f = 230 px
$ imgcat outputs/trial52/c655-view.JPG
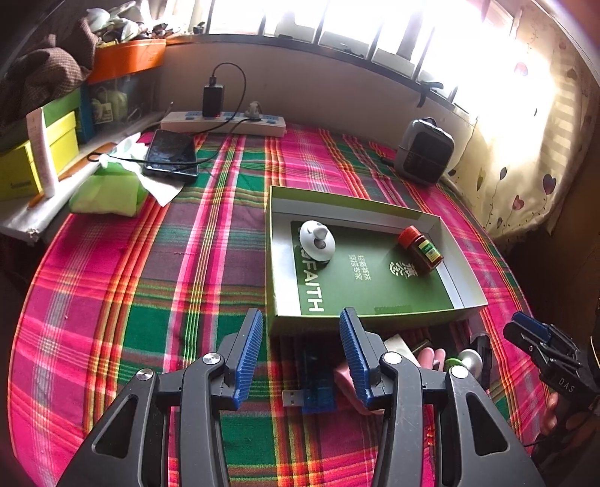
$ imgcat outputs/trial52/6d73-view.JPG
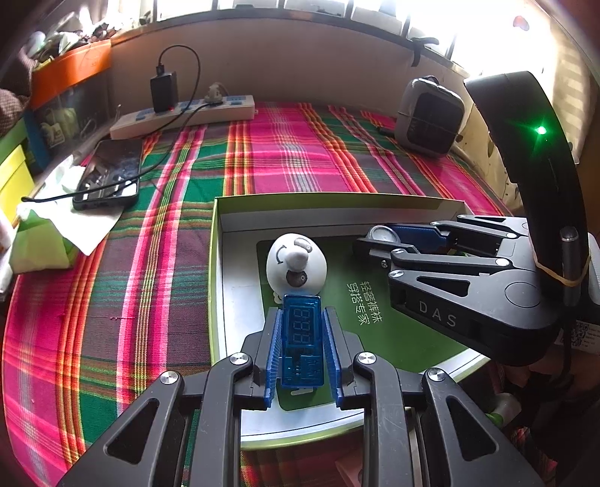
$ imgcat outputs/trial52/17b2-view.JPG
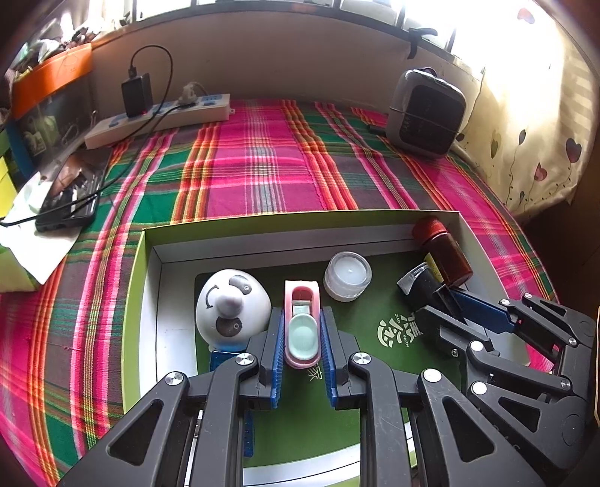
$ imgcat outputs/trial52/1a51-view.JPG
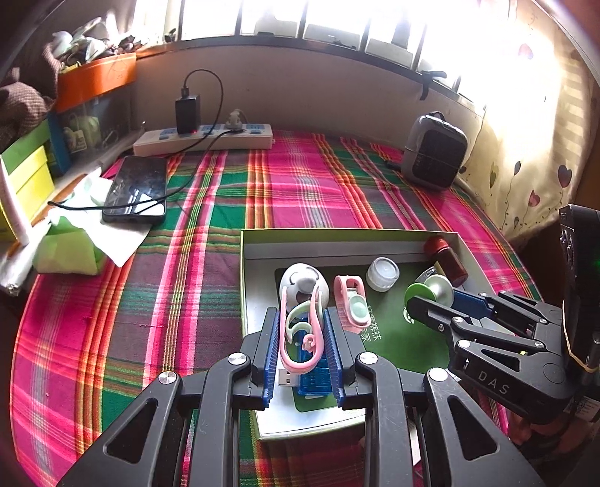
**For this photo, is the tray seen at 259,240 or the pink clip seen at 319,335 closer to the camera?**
the pink clip

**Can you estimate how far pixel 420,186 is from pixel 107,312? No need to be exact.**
49 cm

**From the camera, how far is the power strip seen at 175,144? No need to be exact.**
31 cm

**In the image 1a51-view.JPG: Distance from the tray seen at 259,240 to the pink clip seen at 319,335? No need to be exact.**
10 cm

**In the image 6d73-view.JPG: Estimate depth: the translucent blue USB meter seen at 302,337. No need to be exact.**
12 cm

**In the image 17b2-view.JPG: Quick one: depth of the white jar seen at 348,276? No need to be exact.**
13 cm

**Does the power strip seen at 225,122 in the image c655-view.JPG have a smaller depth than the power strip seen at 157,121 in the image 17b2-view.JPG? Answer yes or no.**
no

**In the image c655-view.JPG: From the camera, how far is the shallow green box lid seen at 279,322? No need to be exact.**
14 cm

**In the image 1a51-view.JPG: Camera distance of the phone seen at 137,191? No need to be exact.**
21 cm

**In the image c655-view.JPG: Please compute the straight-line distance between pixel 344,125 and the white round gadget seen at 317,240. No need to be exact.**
47 cm

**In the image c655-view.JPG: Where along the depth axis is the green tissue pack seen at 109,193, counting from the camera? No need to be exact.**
17 cm

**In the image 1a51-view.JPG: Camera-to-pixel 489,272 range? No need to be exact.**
25 cm

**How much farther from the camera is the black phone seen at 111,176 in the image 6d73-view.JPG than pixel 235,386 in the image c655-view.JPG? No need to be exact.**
10 cm

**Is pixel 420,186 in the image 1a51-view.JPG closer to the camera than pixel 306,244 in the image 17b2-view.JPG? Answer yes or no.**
no

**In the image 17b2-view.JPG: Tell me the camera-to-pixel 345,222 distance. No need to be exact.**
15 cm

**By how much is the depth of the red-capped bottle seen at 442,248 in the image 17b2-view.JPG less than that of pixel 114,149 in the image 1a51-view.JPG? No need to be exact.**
19 cm

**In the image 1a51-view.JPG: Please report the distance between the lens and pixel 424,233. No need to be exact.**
22 cm

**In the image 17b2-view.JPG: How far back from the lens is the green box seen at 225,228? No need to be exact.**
13 cm

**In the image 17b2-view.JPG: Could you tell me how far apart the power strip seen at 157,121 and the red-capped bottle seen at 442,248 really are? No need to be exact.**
35 cm

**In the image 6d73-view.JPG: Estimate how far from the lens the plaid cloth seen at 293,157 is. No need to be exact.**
25 cm

